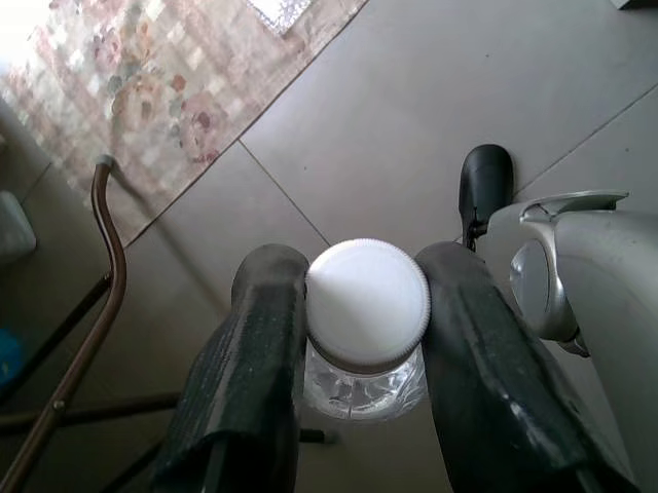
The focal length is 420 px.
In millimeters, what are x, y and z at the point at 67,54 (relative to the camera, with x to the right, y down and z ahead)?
(-466, -335, 726)

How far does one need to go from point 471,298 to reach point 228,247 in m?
0.686

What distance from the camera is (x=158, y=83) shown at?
2.283 feet

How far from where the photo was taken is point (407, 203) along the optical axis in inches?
25.25

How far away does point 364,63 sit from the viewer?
613mm

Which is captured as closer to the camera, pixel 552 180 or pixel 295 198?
pixel 552 180

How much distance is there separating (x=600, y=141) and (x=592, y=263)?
469mm

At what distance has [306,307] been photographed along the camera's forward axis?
8.3 cm

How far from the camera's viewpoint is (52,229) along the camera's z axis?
2.664 ft

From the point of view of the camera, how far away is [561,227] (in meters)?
0.231

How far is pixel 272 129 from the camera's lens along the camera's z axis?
2.191 ft

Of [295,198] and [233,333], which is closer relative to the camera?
[233,333]

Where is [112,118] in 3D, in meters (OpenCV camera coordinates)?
(-0.387, -0.224, 0.730)

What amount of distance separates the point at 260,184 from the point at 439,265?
2.064 ft

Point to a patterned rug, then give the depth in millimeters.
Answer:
(154,81), 697 millimeters

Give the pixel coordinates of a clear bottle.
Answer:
(365, 381)

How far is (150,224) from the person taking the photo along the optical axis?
754 mm

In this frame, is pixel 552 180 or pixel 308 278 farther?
pixel 552 180

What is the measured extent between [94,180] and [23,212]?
252 millimetres

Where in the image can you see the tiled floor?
[411,124]
